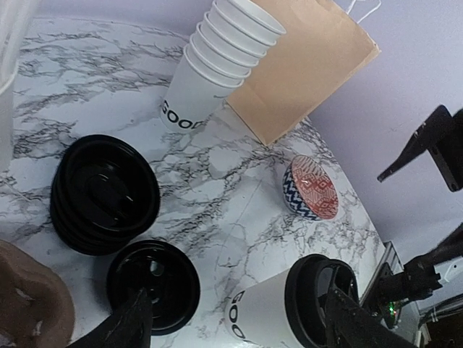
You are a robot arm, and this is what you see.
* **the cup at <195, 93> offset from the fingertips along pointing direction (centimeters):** 23.6
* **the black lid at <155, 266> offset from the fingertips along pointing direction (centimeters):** 10.2
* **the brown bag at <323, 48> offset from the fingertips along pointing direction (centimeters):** 31.6
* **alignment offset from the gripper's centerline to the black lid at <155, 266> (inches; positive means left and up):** (+3.2, -3.3)
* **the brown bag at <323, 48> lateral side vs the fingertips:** right
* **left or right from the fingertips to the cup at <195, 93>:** left
